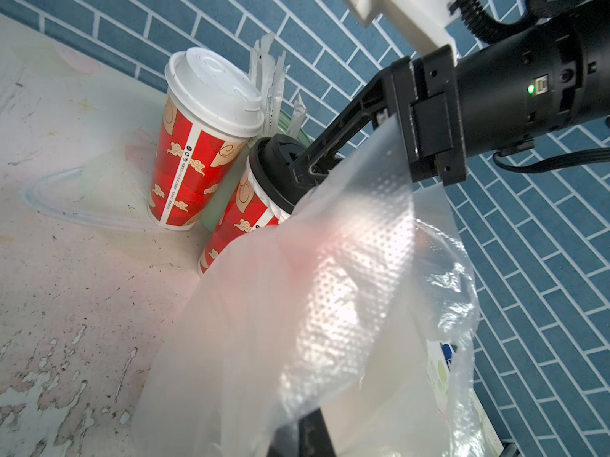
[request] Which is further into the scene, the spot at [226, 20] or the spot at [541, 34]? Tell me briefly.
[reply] I'd go with the spot at [226, 20].
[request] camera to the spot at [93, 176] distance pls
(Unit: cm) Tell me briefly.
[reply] I'd estimate 30.1 cm.
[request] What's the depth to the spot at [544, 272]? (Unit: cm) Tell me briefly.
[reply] 60.9 cm or so.
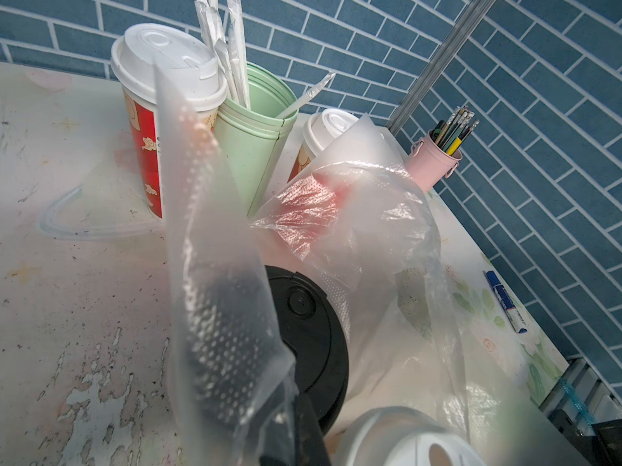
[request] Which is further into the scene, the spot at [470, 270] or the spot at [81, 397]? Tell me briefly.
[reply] I'd go with the spot at [470, 270].
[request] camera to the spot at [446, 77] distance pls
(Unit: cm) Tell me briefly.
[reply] I'd estimate 77.8 cm.
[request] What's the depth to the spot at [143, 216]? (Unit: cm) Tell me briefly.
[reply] 32.0 cm or so.
